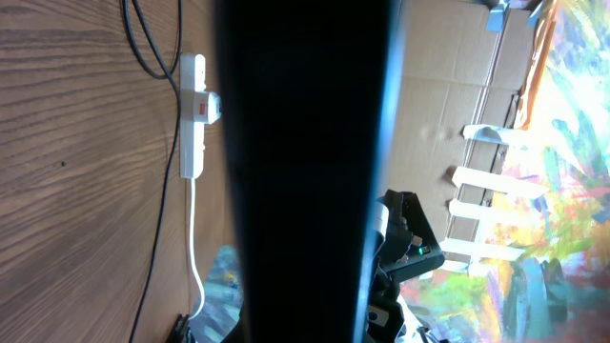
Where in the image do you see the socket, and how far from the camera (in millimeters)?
(193, 114), 493 millimeters

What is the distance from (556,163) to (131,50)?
1.229 meters

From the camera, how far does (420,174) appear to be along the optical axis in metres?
1.009

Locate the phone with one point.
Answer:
[305, 171]

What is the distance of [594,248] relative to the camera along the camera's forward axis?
111.4 centimetres

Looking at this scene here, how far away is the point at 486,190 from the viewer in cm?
102.7

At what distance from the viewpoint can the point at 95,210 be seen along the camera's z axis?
0.982 ft

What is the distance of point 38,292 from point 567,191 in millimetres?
1370

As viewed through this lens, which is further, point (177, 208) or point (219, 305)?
point (219, 305)

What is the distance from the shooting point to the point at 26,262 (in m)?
0.222

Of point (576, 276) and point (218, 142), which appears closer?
point (218, 142)

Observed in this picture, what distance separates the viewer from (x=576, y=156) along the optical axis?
1010 millimetres

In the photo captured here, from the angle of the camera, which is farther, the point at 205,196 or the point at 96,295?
the point at 205,196

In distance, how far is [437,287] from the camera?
115.5 cm

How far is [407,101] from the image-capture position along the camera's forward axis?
3.082 ft

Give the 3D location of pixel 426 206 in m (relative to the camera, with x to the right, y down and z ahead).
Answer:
(0.407, 0.115, 1.044)

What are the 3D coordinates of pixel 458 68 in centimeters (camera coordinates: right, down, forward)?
(45.3, -30.8, 91.0)

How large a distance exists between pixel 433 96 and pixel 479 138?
8.16 inches

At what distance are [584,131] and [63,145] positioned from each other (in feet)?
4.336
